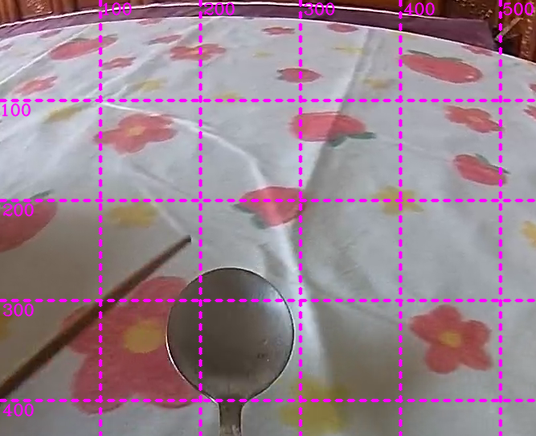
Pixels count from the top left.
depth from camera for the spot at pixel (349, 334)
18.5 cm
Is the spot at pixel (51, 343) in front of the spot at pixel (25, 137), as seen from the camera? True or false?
true
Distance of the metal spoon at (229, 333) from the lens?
15.1 cm
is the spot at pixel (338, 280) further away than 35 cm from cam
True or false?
false
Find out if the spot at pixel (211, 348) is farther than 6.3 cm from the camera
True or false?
true
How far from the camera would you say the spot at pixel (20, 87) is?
43.8 cm
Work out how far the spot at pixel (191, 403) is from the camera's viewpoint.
16.1 cm
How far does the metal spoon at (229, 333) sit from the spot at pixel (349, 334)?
5.6 cm
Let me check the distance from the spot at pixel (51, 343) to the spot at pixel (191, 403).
6.8 cm
